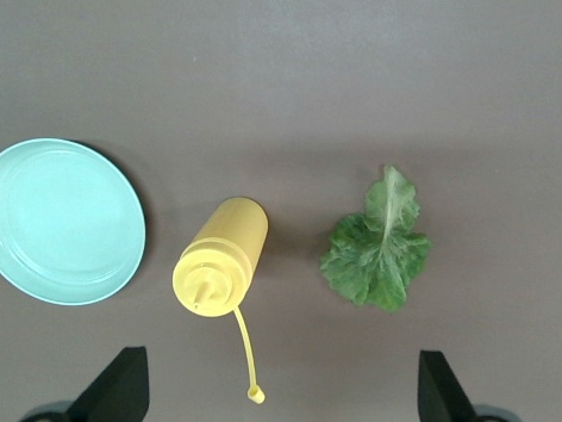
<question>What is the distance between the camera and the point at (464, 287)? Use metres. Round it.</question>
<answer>0.54 metres.</answer>
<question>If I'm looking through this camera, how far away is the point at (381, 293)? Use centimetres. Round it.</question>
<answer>54 centimetres.</answer>
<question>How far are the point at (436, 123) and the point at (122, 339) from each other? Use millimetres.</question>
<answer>468 millimetres.</answer>
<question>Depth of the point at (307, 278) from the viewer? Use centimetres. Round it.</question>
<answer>56 centimetres.</answer>
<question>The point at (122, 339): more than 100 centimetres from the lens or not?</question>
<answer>No.</answer>
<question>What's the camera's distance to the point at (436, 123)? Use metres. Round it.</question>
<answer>0.49 metres.</answer>
